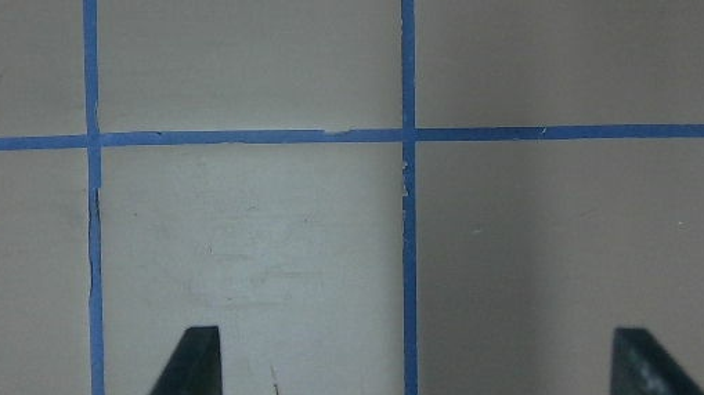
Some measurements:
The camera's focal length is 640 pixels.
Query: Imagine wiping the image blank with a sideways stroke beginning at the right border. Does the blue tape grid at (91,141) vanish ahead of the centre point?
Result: No.
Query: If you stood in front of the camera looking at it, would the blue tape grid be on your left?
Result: No.
